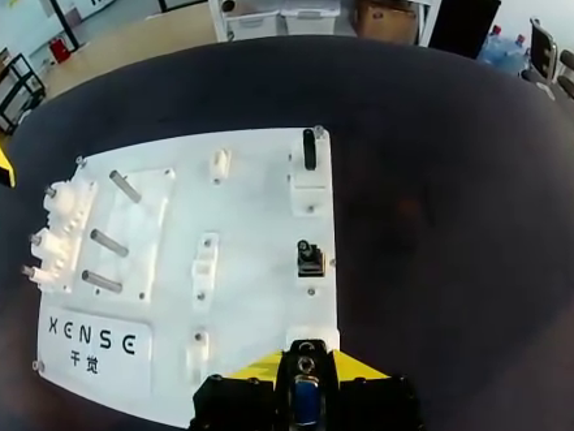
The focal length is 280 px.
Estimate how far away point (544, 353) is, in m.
0.173
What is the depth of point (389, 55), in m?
0.300
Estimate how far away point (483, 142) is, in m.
0.247
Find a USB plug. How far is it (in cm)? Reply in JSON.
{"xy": [301, 400], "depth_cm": 8.5}
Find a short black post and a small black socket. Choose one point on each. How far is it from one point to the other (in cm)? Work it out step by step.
Short black post: pixel (309, 149), depth ≈ 17.5 cm
Small black socket: pixel (310, 259), depth ≈ 17.1 cm
Difference across the image ≈ 7.4 cm
Depth difference = 17.5 - 17.1 = 0.4 cm
Total distance = sqrt(difference across the image^2 + depth difference^2) = sqrt(7.4^2 + 0.4^2) = 7.4 cm
